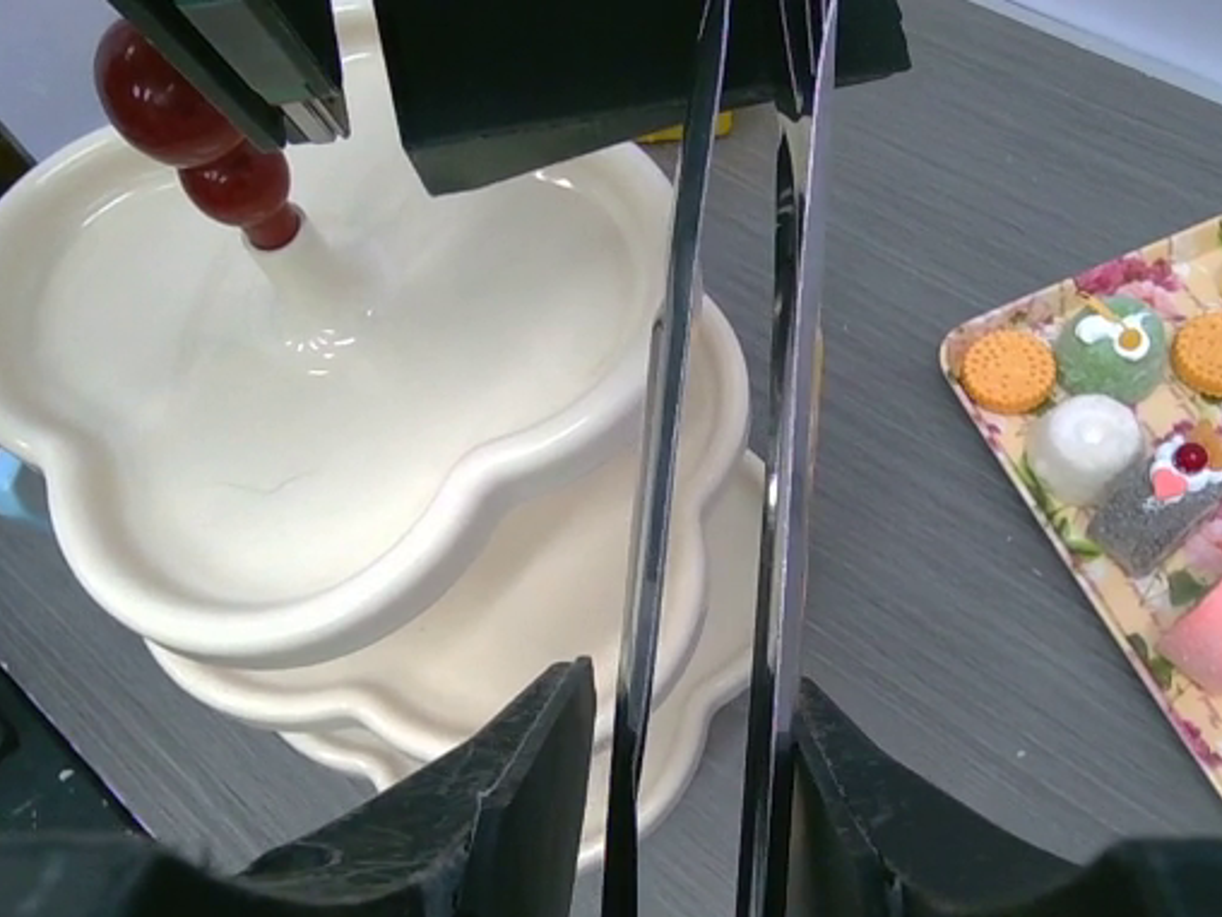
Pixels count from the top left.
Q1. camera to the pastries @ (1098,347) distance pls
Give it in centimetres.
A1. 46.7 centimetres.

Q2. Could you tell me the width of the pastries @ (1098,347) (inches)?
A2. 2.0 inches.

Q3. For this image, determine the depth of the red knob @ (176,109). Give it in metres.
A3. 0.188 metres.

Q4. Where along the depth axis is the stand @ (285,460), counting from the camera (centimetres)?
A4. 24.2 centimetres.

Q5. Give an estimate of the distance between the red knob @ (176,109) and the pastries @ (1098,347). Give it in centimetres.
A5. 41.5 centimetres.

